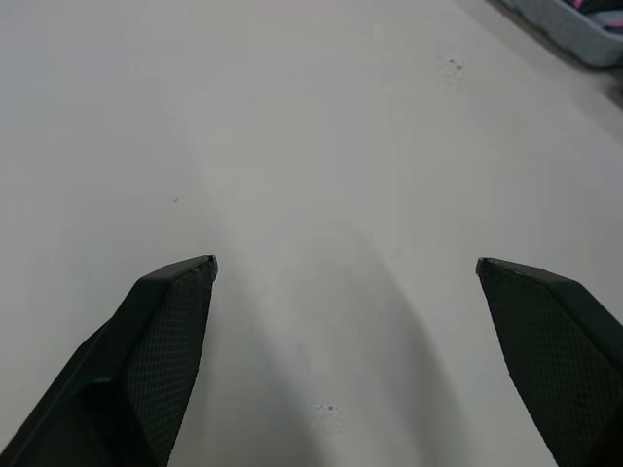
Okay, the spot at pixel (329, 439) versus the spot at pixel (162, 403): which one's closer to the camera? Reply in plain English.
Answer: The spot at pixel (162, 403), it seems.
Does the spot at pixel (318, 372) or the spot at pixel (212, 211) sit farther from the camera? Reply in plain English.
Answer: Probably the spot at pixel (212, 211).
I want to know how far the spot at pixel (564, 388) is from the camera. (Unit: m) Reply in plain English.
Answer: Roughly 0.067 m from the viewpoint.
is the spot at pixel (421, 399) further away than 0.05 m from cam
Answer: Yes
